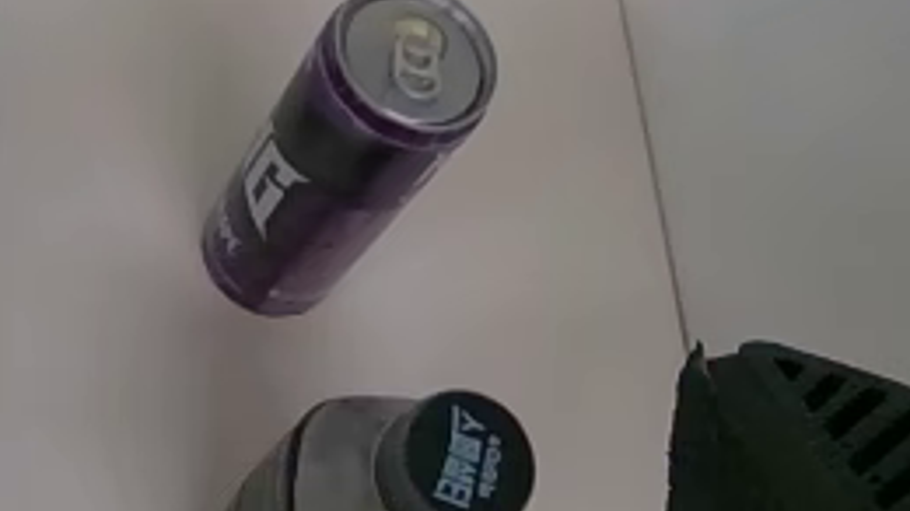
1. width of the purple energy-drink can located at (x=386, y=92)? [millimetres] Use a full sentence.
Side to side, the width of the purple energy-drink can located at (x=386, y=92) is about 52 millimetres.
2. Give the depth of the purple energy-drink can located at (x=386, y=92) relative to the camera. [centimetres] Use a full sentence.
The estimated depth of the purple energy-drink can located at (x=386, y=92) from the camera is 41.7 centimetres.
